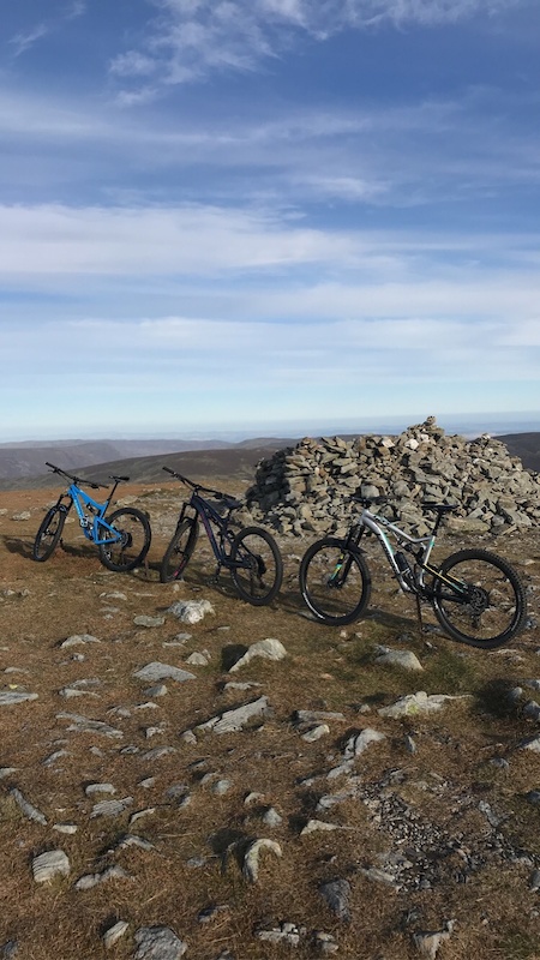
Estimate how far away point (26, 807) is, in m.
4.859
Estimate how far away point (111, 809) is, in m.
4.945
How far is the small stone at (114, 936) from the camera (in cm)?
370.3
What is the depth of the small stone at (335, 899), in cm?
395.7
